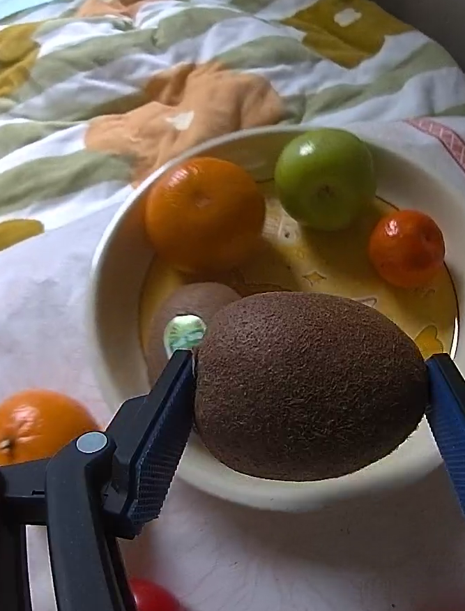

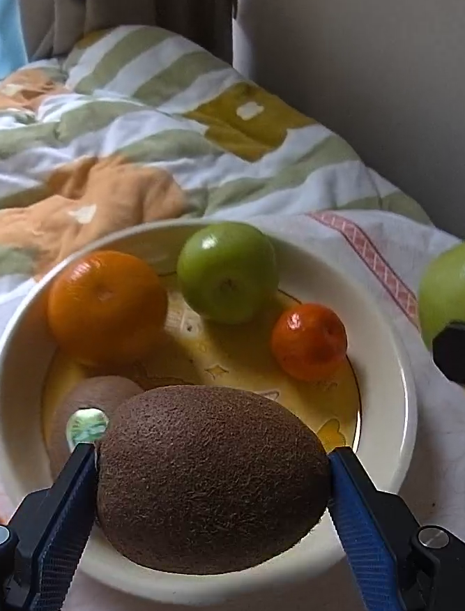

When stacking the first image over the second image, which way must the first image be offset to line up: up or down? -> down
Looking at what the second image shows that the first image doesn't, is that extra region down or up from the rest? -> up
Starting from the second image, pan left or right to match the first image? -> left
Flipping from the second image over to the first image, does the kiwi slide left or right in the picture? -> right
